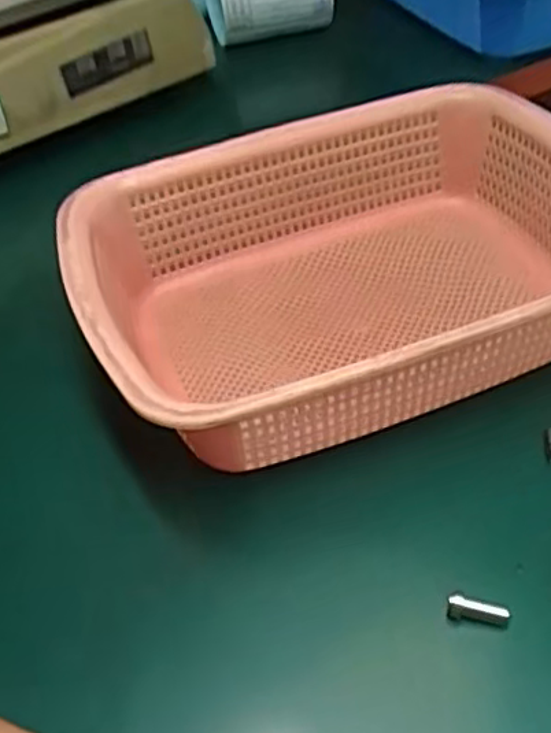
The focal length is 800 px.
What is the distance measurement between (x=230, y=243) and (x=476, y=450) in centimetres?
22.2

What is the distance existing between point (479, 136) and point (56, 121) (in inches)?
13.39

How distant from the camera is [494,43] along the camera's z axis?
0.744 metres

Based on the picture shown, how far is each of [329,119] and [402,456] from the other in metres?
0.227

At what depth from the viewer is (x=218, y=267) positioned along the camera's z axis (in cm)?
53.6

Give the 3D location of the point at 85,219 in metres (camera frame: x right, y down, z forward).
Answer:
(-0.102, -0.077, 0.469)

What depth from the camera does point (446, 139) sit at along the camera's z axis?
1.803 ft

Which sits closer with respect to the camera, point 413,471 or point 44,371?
point 413,471

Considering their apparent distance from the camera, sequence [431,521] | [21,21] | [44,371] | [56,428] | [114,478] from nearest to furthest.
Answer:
[431,521] → [114,478] → [56,428] → [44,371] → [21,21]

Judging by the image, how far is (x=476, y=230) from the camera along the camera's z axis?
54.4 cm

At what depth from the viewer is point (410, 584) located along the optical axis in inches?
13.87

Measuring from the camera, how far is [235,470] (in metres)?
0.403

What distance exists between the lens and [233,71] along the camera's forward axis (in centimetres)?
83.3

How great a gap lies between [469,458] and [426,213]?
21.7cm

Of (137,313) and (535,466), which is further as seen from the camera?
(137,313)

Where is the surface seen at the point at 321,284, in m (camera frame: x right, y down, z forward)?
(0.031, -0.051, 0.525)

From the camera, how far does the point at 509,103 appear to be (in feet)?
1.679

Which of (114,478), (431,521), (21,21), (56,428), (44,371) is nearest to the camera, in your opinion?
(431,521)

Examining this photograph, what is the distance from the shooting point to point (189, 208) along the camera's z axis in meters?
0.513

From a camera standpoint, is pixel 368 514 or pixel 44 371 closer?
pixel 368 514

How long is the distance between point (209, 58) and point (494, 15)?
0.811 ft

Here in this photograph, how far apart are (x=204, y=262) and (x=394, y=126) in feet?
0.488

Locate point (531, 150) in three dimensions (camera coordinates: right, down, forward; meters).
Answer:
(0.162, -0.134, 0.509)
